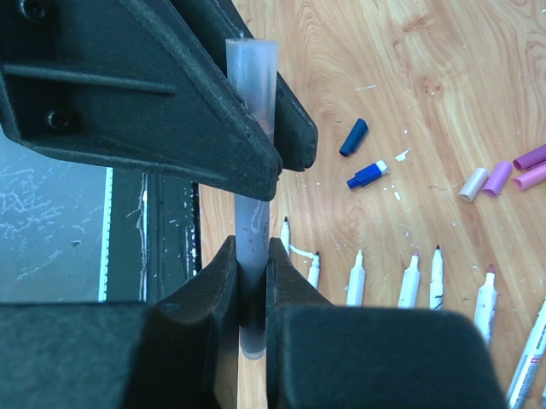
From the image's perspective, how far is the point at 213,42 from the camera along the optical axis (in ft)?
0.309

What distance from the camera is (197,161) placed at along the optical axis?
8.9cm

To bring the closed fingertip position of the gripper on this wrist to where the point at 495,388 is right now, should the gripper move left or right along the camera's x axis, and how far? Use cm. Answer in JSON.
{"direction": "right", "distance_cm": 2.7}

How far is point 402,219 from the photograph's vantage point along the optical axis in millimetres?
309

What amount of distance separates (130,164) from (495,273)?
29.4 cm

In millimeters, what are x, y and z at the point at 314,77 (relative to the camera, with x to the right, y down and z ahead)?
(52, -149, 396)

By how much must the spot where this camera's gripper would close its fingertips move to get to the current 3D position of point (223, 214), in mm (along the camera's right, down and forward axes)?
(-47, -6, 223)

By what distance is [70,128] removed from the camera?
0.345 feet

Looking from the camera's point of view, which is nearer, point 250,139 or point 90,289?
point 250,139

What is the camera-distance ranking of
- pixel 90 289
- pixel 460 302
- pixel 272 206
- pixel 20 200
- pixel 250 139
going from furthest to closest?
pixel 20 200 → pixel 90 289 → pixel 272 206 → pixel 460 302 → pixel 250 139

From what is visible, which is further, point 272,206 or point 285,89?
point 272,206

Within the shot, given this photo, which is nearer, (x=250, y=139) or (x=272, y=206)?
(x=250, y=139)

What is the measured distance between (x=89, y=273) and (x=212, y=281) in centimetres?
37.5

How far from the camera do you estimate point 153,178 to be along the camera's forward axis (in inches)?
16.49

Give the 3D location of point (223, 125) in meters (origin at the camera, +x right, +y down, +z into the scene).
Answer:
(-0.011, -0.018, 0.079)

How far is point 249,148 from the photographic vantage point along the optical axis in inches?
3.12

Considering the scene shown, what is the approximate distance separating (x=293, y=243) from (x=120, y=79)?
26.7cm

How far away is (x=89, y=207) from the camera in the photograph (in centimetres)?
43.7

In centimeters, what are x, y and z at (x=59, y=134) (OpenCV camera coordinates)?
(-6.7, -2.2, 10.4)

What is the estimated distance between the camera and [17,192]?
49.6 centimetres

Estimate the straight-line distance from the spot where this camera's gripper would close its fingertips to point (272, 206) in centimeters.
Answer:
20.7

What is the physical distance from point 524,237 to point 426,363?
313mm

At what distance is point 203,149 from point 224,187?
1.2 cm

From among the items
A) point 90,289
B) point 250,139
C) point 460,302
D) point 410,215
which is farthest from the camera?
point 90,289

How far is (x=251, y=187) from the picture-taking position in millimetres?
85

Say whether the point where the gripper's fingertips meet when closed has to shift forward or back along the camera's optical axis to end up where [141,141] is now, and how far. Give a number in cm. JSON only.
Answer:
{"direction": "back", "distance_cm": 5.3}
